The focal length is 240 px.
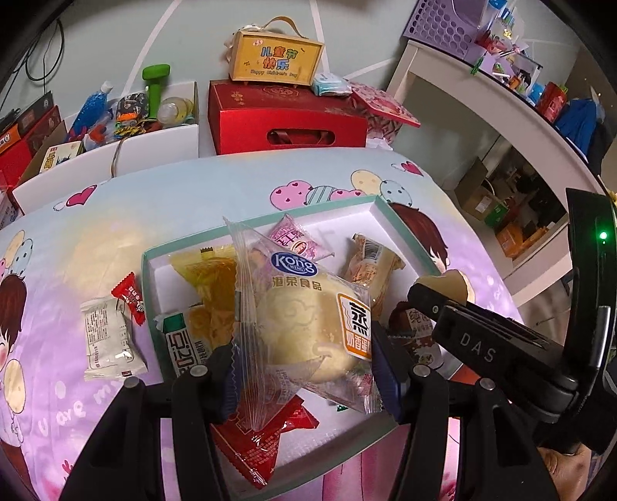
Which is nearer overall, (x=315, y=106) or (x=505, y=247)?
(x=315, y=106)

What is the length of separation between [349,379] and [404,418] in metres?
0.03

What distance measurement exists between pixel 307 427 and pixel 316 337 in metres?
0.12

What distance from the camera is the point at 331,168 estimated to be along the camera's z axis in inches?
14.22

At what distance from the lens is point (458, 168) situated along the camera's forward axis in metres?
1.24

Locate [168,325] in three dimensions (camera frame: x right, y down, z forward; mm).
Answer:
(-107, 47, 156)

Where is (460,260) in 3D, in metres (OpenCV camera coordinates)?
(0.235, -0.008, 0.310)

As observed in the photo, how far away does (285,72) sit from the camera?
429 mm

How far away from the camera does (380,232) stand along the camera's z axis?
30.6 cm

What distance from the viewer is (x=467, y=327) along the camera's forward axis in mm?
86

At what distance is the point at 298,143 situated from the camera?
43.4 centimetres

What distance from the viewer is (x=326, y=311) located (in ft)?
0.30

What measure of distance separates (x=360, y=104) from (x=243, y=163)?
1.208 ft

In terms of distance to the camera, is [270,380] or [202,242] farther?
[202,242]

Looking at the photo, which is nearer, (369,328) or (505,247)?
(369,328)

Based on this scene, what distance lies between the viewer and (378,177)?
0.37m

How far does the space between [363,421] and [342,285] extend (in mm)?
152

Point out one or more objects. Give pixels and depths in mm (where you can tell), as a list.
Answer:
- clear-wrapped steamed cake [309, 332]
- yellow carry box [276, 62]: 398 mm
- red gift box [285, 120]: 391 mm
- small red candy [129, 297]: 168 mm
- cartoon-print cloth [77, 247]
- white packet [110, 339]: 143 mm
